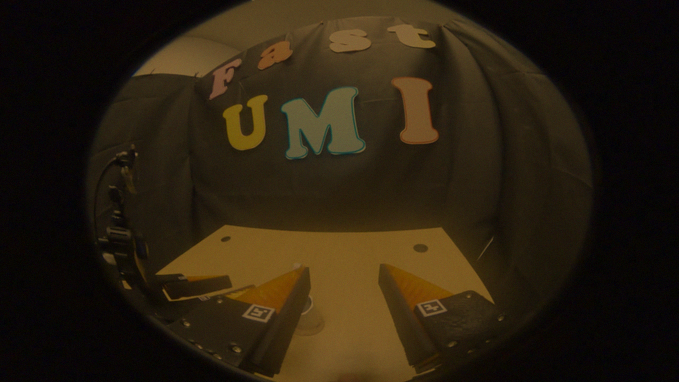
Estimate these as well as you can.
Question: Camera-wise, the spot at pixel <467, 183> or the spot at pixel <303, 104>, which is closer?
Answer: The spot at pixel <467, 183>.

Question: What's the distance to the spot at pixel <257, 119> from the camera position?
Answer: 27 in.

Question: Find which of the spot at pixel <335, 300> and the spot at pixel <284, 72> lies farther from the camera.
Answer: The spot at pixel <284, 72>.

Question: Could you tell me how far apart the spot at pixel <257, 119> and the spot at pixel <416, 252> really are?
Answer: 37 in.

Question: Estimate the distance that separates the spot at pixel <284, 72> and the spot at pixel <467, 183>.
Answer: 38 in.

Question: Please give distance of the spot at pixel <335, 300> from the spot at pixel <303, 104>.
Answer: 31 in.

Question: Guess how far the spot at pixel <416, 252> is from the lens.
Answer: 20 in.

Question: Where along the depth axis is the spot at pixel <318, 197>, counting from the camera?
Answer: 28 in.

